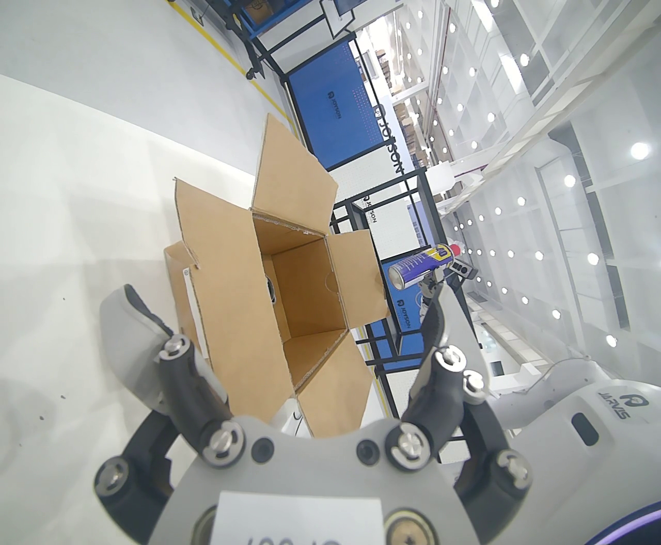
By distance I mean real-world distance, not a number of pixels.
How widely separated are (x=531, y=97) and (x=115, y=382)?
5893 mm

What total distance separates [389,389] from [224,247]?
3549mm

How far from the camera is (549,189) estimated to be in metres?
4.143

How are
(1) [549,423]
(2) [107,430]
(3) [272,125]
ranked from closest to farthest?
(2) [107,430]
(3) [272,125]
(1) [549,423]

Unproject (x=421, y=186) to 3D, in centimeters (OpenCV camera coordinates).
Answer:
(45.0, -38.4, 103.9)

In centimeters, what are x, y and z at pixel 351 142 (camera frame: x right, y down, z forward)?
(45.1, -168.4, 305.3)

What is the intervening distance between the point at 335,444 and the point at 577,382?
0.700 meters

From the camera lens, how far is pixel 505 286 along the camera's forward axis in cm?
576.2

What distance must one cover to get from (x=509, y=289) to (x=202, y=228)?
7142 mm

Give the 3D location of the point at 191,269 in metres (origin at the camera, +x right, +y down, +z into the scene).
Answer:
(-0.096, -0.006, 0.189)

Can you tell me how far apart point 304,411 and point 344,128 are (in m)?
3.453

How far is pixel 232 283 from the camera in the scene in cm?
22.9

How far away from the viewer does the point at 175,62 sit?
1.451 metres

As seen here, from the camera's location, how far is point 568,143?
3.572m

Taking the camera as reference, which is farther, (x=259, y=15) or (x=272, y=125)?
(x=259, y=15)

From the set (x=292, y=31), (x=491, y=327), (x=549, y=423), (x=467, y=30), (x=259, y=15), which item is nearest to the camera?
(x=549, y=423)

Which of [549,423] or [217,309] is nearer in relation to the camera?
[217,309]

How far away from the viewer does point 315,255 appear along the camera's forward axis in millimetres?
590

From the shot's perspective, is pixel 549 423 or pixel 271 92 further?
pixel 271 92

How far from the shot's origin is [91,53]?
0.948 meters

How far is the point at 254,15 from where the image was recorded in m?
2.099

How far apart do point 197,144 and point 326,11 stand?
6.191 ft

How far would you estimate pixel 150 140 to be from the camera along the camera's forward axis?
1.286 feet
